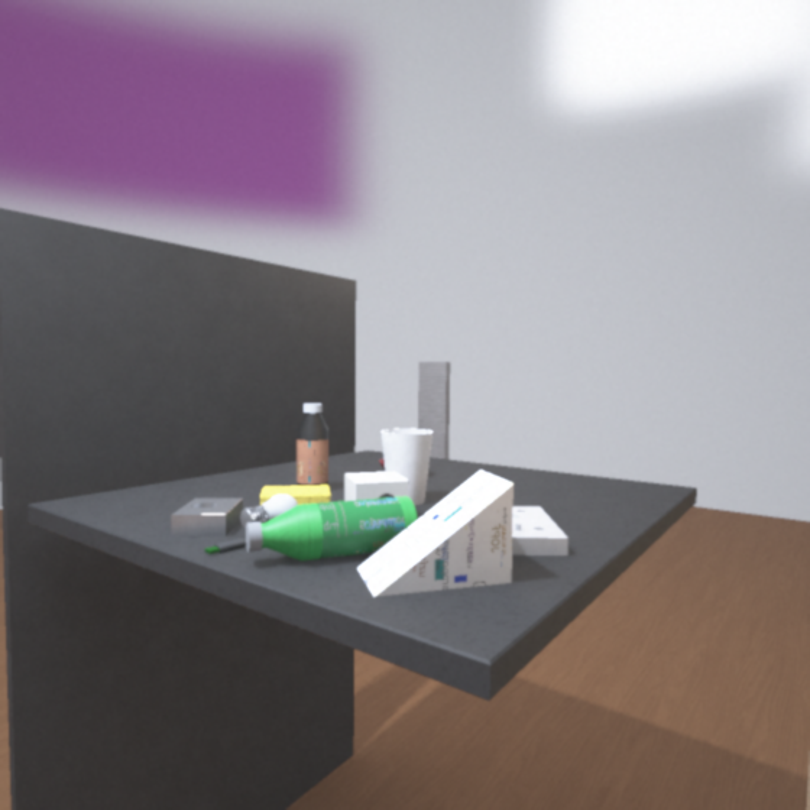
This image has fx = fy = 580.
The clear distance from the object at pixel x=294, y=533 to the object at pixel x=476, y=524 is 0.02m.
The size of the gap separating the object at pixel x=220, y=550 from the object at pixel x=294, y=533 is 0.04m.
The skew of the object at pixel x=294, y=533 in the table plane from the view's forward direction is 68°.
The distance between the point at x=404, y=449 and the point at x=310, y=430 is 0.19m.
